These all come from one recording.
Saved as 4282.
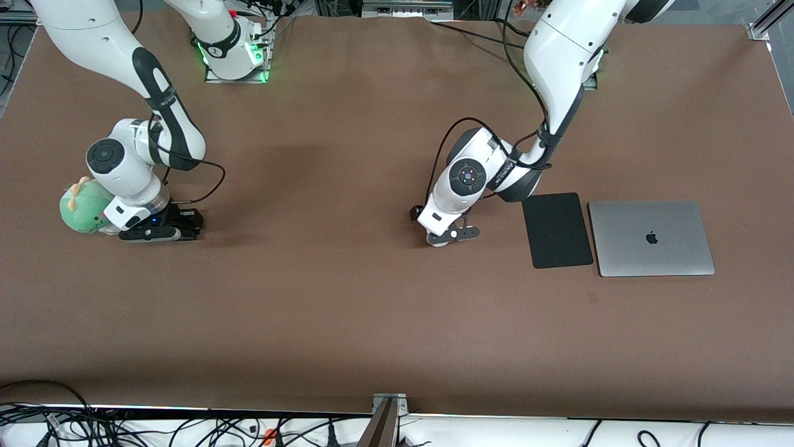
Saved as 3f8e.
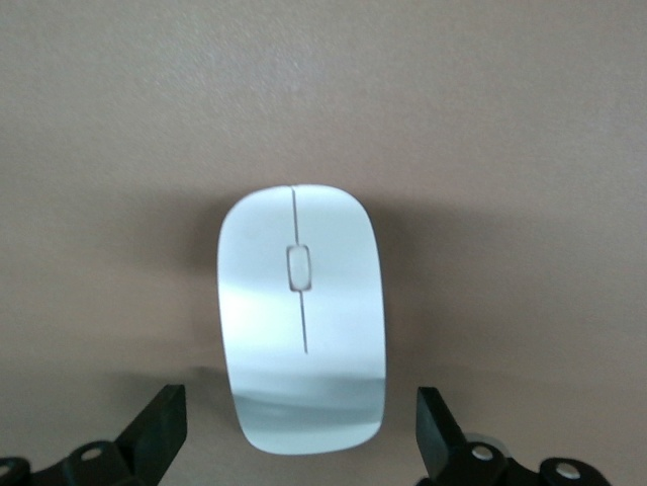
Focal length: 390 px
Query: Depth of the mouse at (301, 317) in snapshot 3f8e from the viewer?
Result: 0.139 m
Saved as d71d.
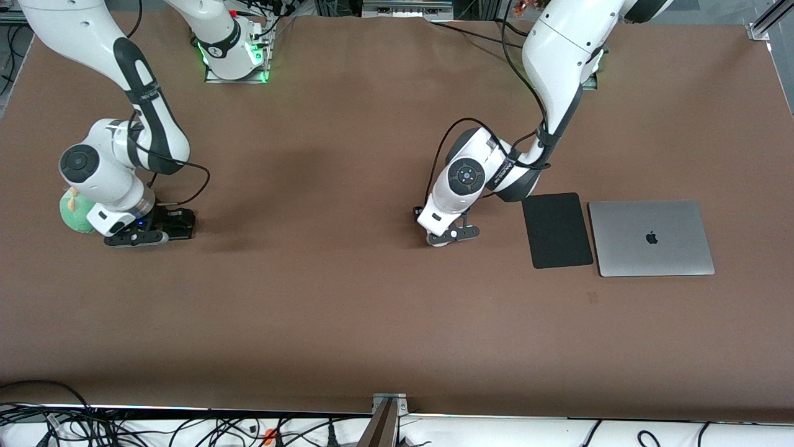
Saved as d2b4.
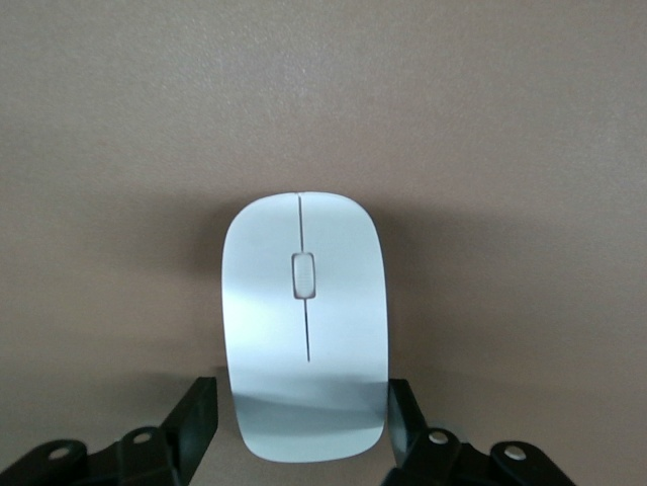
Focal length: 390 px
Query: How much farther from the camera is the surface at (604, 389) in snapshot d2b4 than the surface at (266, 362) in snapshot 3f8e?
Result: 0.034 m
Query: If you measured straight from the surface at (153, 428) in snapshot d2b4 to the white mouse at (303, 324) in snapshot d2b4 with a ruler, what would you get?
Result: 0.056 m
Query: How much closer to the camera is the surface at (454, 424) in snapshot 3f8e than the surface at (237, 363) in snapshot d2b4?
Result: 0.022 m
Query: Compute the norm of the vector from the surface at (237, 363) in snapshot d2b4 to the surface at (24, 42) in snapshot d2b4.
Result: 0.130 m
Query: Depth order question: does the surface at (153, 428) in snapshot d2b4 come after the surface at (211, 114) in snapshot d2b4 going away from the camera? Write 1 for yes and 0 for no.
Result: 0
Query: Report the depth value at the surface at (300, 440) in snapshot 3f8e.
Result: 0.159 m
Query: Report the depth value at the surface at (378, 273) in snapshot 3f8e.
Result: 0.144 m
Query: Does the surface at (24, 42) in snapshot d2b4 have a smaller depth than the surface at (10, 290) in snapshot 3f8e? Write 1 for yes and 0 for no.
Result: 1
